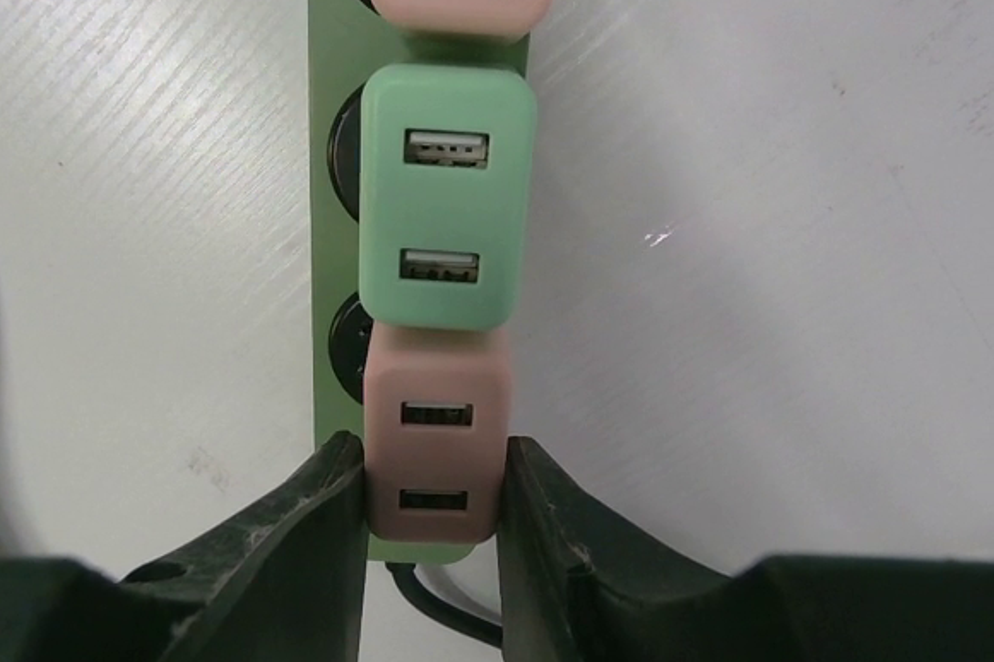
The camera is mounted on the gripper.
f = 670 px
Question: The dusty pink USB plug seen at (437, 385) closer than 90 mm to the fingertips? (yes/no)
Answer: yes

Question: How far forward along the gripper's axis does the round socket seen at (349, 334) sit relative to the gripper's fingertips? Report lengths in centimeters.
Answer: 2.4 cm in the pointing direction.

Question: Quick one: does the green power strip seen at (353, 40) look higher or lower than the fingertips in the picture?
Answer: In the picture, the green power strip seen at (353, 40) appears higher than the fingertips.

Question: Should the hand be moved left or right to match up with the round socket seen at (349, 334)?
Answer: For the round socket seen at (349, 334), it's left.

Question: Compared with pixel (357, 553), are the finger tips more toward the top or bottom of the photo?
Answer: The finger tips are closer to the top edge than pixel (357, 553).

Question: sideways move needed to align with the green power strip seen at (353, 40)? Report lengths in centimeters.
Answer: Something like 1.6 cm to the left.

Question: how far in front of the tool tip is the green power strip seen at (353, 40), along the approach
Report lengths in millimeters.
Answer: 51 mm more.

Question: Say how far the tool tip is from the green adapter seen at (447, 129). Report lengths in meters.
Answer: approx 0.075 m

